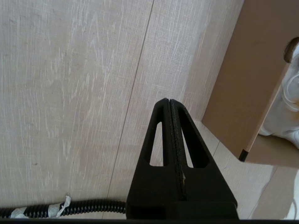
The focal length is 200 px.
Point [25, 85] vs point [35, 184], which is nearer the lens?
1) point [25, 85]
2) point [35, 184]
1)
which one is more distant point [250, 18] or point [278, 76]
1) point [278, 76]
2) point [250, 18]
2)
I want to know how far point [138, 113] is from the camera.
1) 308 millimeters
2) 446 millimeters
1)
